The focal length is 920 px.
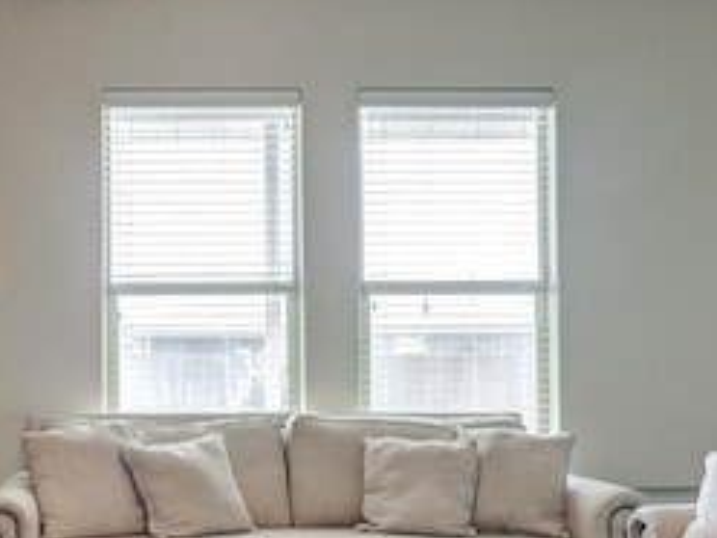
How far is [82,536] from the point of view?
3.19 m

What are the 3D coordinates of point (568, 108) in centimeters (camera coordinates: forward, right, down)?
(459, 88, -69)

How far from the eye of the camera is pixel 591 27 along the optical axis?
466cm

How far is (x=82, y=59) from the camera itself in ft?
13.3

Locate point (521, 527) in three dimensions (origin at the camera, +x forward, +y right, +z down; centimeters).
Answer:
(363, 59, 98)

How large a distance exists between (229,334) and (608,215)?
5.83ft

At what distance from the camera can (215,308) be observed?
4141 mm

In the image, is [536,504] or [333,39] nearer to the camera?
[536,504]

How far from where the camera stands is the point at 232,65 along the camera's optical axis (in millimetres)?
4221

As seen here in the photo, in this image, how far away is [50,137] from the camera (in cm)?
399

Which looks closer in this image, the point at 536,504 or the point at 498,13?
the point at 536,504

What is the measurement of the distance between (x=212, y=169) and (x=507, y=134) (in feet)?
4.41

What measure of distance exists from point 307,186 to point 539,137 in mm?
1078

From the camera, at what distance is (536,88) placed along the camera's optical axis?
4.56 meters

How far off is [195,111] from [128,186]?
0.45 m

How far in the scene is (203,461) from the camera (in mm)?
3450

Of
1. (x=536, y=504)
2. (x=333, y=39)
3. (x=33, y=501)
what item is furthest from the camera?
(x=333, y=39)

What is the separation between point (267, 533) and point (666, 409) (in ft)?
6.65

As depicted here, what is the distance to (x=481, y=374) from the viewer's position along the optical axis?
14.5 feet

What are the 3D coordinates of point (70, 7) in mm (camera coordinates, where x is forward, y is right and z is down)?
(4060, -1276, -1161)

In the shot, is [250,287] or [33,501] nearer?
[33,501]

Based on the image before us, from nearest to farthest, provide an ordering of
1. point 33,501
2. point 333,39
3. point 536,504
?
point 33,501
point 536,504
point 333,39

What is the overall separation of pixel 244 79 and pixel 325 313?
3.62 ft
